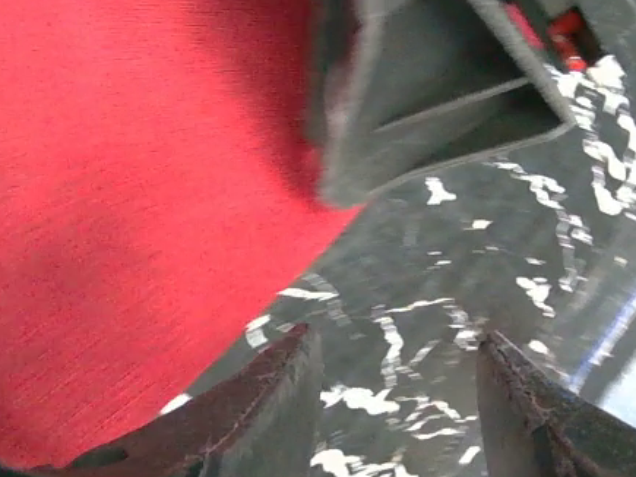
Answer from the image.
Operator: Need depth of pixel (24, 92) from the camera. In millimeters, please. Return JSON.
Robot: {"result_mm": 171}
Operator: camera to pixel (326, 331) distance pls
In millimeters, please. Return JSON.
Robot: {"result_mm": 262}
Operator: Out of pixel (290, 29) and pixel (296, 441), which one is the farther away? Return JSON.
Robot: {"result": "pixel (290, 29)"}
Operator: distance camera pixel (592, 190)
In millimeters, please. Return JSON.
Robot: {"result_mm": 321}
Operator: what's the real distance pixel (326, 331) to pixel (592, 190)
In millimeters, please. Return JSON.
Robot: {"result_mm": 166}
